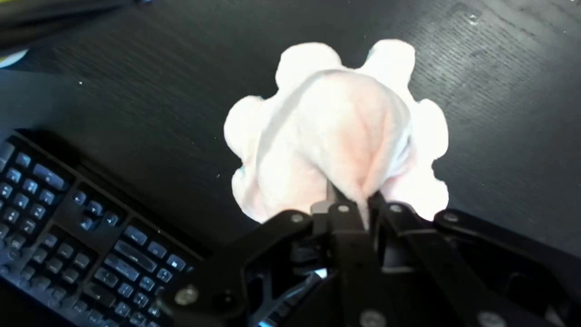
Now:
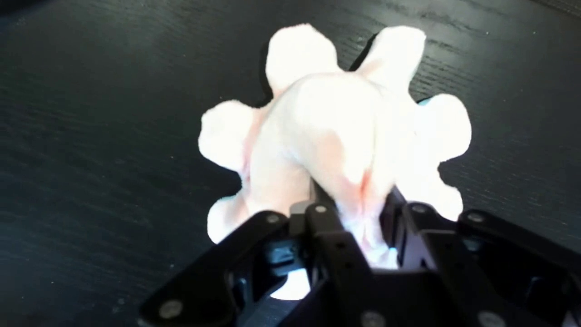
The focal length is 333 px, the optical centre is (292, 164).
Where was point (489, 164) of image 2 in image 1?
[539, 128]
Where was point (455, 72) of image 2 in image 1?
[534, 55]
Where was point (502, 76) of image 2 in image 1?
[567, 65]
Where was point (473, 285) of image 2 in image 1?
on the gripper
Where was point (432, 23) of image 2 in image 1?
[527, 17]
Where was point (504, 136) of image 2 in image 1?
[556, 110]
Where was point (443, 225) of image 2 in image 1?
on the gripper
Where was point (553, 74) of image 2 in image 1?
out of view
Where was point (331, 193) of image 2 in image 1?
moved
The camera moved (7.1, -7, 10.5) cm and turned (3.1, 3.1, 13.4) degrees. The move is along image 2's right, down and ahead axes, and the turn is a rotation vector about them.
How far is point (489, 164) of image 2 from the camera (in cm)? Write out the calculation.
Match in image 1: (539, 128)
Lens distortion: small
Corrected for the turn = (539, 128) rotated by (-3.1, -3.1, -13.4) degrees = (498, 95)
Shift in y = 95 - 164 = -69 px
Pixels from centre = 95 - 164 = -69 px
Depth = (focal length * move down - pixels from centre * move ahead) / shift = (333 * (-7) - (-69) * 10.5) / (-69) = (-2331 - (-724.5)) / (-69) = -1606.5 / (-69) = 23.3 cm
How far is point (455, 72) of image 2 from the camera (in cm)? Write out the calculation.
Match in image 1: (534, 55)
Lens distortion: small
Corrected for the turn = (534, 55) rotated by (-3.1, -3.1, -13.4) degrees = (476, 30)
Shift in y = 30 - 72 = -42 px
Pixels from centre = 30 - 164 = -134 px
Depth = (focal length * move down - pixels from centre * move ahead) / shift = (333 * (-7) - (-134) * 10.5) / (-42) = (-2331 - (-1407)) / (-42) = -924 / (-42) = 22.0 cm
